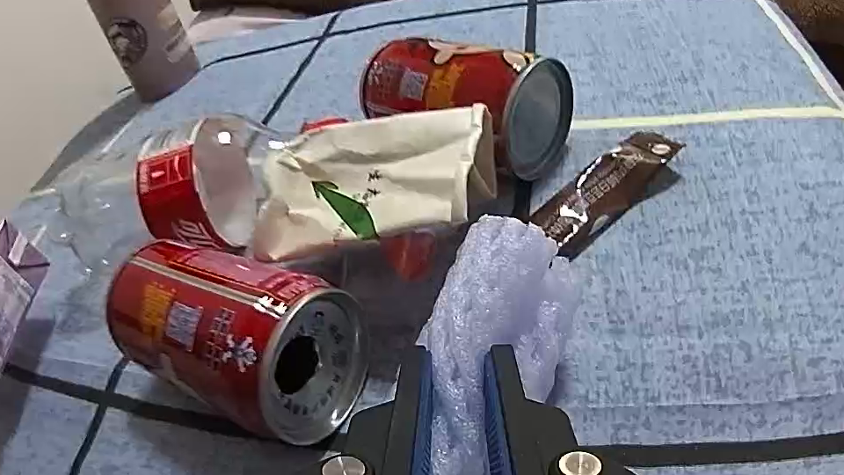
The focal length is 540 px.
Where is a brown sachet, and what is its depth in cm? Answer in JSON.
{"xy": [607, 188], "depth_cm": 19.9}
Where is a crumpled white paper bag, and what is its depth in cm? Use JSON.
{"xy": [373, 183], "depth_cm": 17.1}
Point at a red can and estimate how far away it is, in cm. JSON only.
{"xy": [233, 333], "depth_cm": 13.5}
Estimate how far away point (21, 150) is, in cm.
89.2
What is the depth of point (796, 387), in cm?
12.9
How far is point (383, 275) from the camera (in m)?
0.181
